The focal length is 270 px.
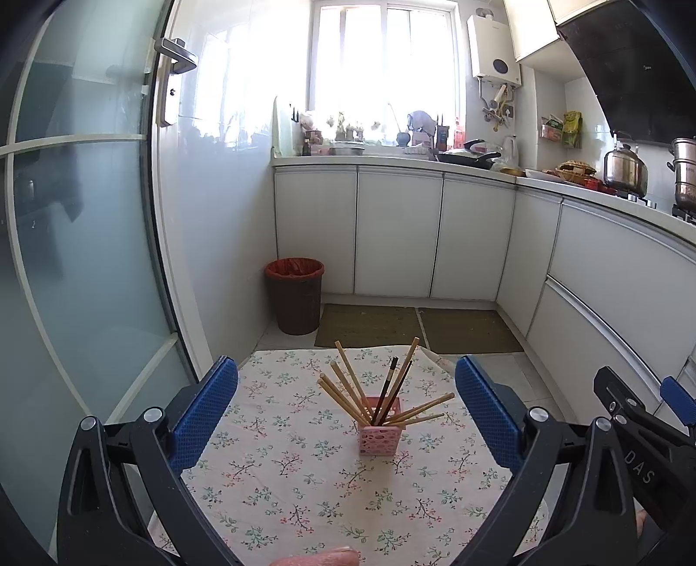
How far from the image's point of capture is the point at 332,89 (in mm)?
1521

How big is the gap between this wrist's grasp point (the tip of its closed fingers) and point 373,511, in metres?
0.382

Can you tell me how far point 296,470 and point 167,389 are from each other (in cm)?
28.6

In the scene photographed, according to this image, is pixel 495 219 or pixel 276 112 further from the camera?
pixel 495 219

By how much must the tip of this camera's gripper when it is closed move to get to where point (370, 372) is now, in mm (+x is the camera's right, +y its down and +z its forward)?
(54, 180, 497)

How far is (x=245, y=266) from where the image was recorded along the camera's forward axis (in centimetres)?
98.6

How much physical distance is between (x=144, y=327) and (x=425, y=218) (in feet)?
3.884

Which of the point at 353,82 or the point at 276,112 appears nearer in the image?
the point at 276,112

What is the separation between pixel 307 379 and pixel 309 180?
92.4 cm

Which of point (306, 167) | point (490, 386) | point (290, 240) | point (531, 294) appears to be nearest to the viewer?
point (490, 386)

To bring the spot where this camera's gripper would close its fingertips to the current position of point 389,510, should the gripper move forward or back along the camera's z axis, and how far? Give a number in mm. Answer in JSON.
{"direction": "forward", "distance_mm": 186}

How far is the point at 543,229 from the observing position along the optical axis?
898 millimetres

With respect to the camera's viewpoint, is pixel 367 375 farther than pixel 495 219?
No

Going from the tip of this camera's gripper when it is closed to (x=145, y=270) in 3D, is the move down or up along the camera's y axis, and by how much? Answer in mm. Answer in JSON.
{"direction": "up", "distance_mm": 59}

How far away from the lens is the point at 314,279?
112.7 cm

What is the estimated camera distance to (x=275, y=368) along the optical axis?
0.634m

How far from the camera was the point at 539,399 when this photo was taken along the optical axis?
78.5 cm

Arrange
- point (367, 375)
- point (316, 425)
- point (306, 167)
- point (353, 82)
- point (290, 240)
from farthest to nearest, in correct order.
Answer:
point (353, 82), point (290, 240), point (306, 167), point (367, 375), point (316, 425)

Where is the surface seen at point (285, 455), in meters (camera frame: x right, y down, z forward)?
(-0.117, 0.317, 0.414)

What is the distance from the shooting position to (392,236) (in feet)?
4.169

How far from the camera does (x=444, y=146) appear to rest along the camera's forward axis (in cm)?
150.1

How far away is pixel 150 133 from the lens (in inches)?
11.48

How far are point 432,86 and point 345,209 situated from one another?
1226mm

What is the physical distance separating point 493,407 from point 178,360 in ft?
1.803

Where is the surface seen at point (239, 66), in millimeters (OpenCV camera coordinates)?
(-383, -768, 652)

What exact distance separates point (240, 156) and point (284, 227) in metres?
0.495

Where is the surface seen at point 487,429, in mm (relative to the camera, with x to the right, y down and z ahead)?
(50, 52, 76)
